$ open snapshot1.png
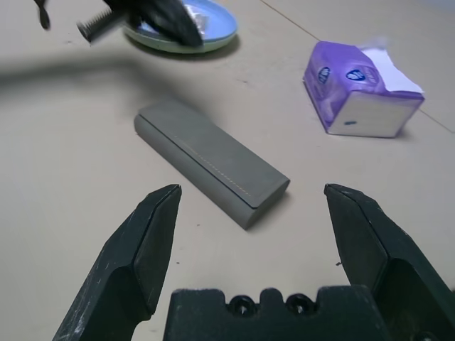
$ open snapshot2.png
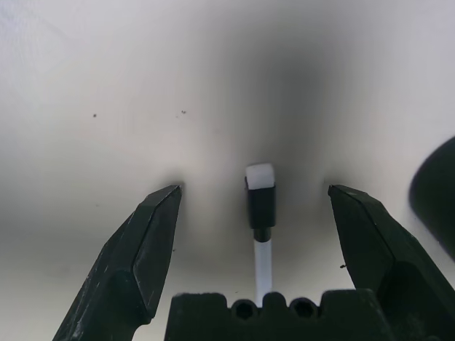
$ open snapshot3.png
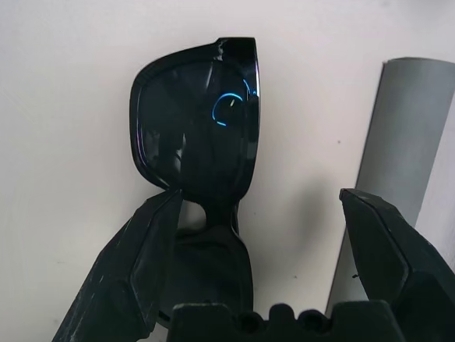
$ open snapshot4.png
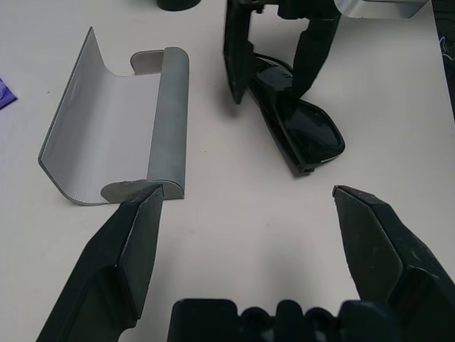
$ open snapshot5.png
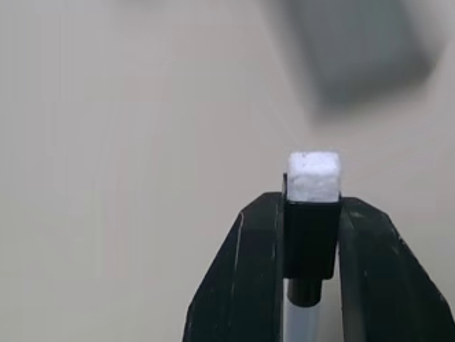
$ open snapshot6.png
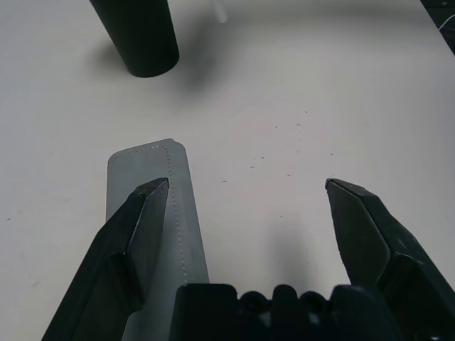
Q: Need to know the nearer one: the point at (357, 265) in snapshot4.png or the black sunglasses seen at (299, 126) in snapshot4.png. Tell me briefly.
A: The point at (357, 265) in snapshot4.png, I think.
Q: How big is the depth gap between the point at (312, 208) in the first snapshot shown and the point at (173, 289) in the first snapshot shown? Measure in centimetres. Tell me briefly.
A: Approximately 6.7cm.
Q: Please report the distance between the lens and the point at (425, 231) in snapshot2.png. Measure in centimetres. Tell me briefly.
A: 15.0cm, roughly.
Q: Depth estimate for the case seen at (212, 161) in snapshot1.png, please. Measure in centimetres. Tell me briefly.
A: Close to 23.9cm.
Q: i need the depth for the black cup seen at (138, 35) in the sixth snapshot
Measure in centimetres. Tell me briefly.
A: Maybe 25.8cm.
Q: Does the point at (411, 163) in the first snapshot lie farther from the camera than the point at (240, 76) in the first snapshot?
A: No
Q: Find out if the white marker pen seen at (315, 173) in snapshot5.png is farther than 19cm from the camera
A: No
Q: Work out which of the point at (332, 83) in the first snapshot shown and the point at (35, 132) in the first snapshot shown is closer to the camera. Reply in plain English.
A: Looks like the point at (35, 132) in the first snapshot shown.
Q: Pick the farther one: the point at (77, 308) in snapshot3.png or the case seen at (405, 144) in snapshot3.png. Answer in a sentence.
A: It's the case seen at (405, 144) in snapshot3.png.
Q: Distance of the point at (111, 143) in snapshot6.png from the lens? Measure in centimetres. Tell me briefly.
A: 24.5cm or so.
